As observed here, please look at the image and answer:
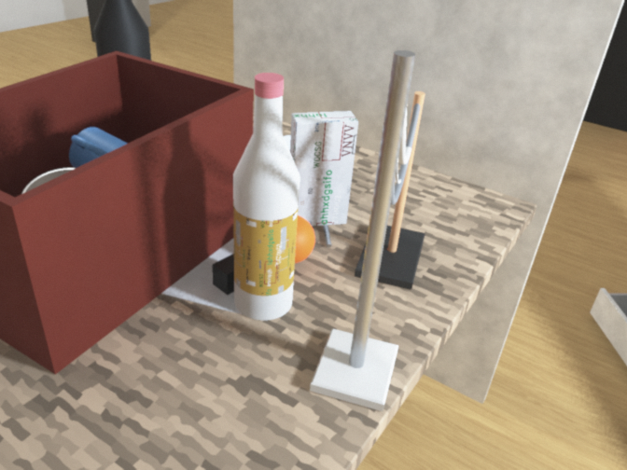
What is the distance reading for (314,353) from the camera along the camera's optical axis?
27.66 inches

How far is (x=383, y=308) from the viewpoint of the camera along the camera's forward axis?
0.78 m

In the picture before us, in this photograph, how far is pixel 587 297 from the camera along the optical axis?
1.81m

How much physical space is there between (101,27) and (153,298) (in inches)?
18.21

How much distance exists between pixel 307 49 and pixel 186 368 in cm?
82.1

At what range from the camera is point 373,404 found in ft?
2.08

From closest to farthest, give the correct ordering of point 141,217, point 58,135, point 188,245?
point 141,217 → point 188,245 → point 58,135

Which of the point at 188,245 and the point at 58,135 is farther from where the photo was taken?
the point at 58,135

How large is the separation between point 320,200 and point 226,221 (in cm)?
15.1

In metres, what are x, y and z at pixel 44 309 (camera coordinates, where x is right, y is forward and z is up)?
(-0.279, 0.597, -0.077)

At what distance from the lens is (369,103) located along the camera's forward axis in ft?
4.06

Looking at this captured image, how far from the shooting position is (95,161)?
0.60 metres

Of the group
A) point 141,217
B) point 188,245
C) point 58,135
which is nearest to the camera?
point 141,217

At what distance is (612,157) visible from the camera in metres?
2.64

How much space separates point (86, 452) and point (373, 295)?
0.33 meters

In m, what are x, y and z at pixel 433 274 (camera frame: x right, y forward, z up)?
(0.170, 0.849, -0.056)

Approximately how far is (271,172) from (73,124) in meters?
0.40

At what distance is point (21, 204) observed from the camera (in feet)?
1.74

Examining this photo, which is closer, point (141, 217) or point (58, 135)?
point (141, 217)

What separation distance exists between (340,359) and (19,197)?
0.38 meters

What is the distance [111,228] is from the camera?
644 millimetres

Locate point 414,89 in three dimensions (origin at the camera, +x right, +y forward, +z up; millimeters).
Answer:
(198, 1169, 285)
